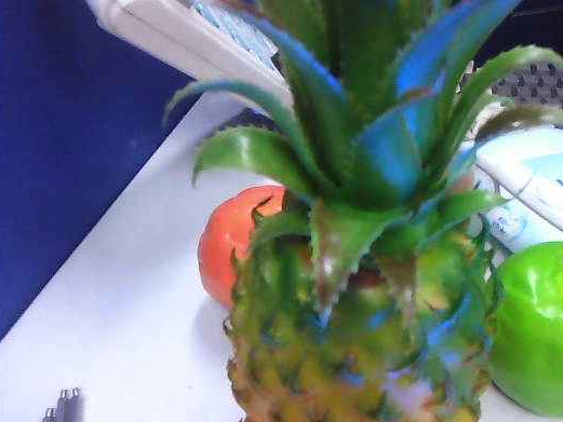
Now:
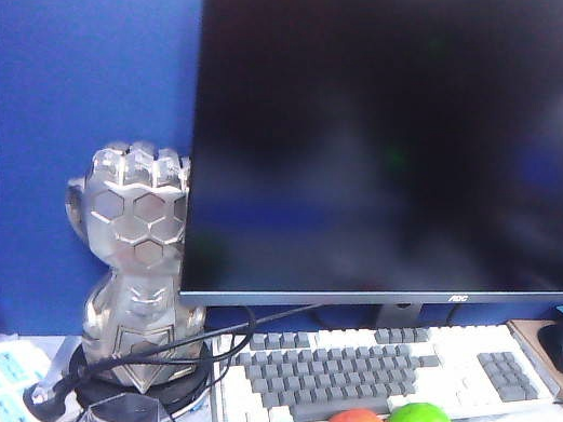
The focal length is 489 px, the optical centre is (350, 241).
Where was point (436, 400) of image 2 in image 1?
out of view
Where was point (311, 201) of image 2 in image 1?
out of view
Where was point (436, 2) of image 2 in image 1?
out of view
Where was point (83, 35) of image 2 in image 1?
out of view
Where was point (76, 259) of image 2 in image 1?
out of view
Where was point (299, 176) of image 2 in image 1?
out of view
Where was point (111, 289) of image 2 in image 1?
out of view
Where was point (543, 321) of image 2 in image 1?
out of view
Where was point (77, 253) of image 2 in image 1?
out of view
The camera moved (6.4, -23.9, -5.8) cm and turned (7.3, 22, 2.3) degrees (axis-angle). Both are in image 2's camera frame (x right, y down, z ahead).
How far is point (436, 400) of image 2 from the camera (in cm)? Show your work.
In image 1: out of view, so can't triangulate
Depth by eye ~ 60.4 cm
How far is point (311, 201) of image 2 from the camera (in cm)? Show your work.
In image 1: out of view, so can't triangulate
Depth by eye ~ 44.0 cm
